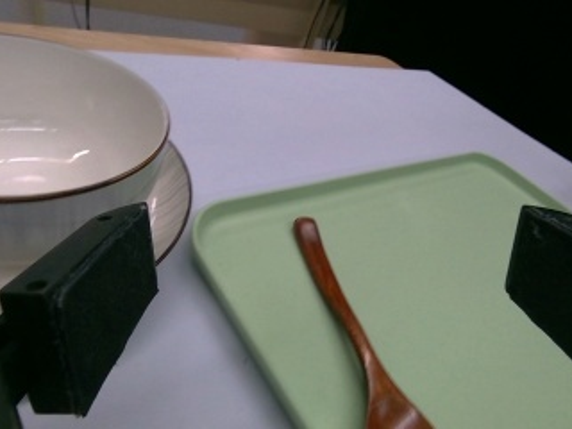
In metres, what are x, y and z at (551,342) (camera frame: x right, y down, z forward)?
(0.173, 0.083, 0.248)

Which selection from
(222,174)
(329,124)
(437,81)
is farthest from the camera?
(437,81)

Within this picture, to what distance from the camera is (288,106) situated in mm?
397

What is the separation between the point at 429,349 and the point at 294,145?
199 millimetres

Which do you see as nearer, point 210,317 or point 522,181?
point 210,317

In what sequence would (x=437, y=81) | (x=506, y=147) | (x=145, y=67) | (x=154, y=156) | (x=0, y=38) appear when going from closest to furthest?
1. (x=154, y=156)
2. (x=0, y=38)
3. (x=145, y=67)
4. (x=506, y=147)
5. (x=437, y=81)

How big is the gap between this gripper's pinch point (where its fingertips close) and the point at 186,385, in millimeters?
100

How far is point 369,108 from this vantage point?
0.47 metres

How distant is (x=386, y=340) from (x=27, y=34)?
0.43 meters

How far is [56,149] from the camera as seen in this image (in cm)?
19.9

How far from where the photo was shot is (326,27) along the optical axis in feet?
5.73

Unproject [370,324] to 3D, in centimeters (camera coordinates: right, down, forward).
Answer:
(4.7, 6.1, 21.6)

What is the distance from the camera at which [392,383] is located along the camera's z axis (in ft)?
0.60

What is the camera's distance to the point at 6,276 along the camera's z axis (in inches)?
6.63

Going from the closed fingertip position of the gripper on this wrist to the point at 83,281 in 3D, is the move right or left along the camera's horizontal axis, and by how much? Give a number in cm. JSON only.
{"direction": "left", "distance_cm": 4.6}

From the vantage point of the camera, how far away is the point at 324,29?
69.38 inches

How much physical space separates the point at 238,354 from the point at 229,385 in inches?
0.60

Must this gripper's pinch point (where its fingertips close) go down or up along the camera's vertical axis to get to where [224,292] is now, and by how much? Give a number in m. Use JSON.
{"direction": "down", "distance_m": 0.031}

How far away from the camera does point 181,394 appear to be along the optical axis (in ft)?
0.53

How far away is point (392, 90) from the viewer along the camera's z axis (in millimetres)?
543

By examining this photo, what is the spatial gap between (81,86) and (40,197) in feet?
0.33

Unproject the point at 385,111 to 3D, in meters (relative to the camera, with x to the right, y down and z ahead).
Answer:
(0.121, -0.126, 0.472)

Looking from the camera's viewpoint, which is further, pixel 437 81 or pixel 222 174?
pixel 437 81

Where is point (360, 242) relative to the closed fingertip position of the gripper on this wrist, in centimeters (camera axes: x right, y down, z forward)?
(3.9, 1.3, 15.4)

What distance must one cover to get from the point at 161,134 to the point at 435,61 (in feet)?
4.23

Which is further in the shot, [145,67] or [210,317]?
[145,67]

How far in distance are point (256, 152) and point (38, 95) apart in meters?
0.16
